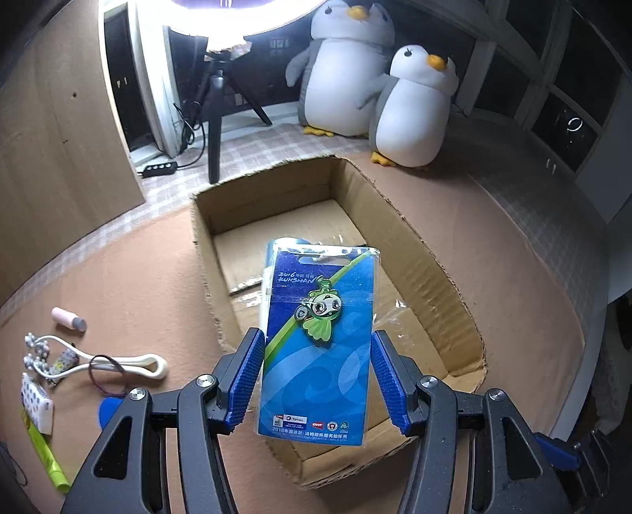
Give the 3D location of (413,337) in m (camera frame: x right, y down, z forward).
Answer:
(0.093, 0.075, 0.208)

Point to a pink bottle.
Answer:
[68,319]

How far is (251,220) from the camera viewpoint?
271 millimetres

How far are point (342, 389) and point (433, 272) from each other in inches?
5.28

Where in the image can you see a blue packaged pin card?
(320, 340)

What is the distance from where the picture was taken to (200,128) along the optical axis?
360mm

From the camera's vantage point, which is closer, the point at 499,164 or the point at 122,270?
the point at 122,270

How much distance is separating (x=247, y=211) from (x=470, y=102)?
2.853 ft

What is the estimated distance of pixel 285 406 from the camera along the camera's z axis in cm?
10.5

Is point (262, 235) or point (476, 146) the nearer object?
point (262, 235)

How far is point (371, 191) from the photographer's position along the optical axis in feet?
0.78

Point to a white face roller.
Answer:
(99,361)

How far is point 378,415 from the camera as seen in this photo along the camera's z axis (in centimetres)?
16.9

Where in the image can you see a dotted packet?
[36,403]

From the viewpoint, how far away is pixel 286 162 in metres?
0.24

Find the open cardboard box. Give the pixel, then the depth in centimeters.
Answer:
[434,273], 19.2 centimeters

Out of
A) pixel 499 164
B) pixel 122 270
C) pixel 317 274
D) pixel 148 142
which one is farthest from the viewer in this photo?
pixel 499 164

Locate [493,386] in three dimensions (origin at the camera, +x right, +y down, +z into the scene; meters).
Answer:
(0.195, 0.138, 0.184)

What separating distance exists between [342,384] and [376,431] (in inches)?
3.83

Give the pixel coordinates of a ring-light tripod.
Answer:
(214, 114)

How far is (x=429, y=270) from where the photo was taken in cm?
19.7

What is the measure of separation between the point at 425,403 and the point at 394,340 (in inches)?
5.75

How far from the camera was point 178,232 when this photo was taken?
266 millimetres
